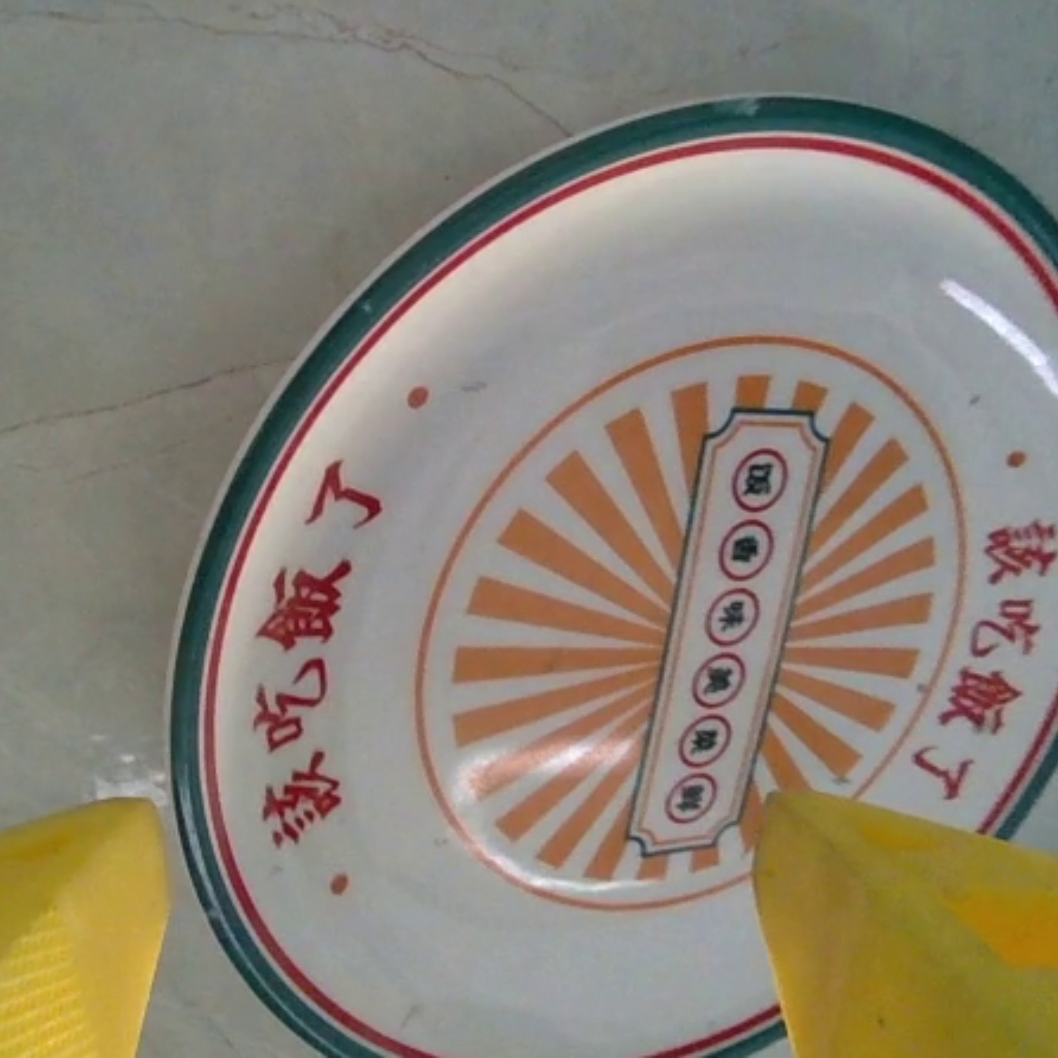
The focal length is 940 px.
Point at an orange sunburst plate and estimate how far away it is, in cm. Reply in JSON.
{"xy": [703, 584], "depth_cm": 16.5}
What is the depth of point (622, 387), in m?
0.150
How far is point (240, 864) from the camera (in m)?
0.137
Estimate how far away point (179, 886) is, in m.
0.152
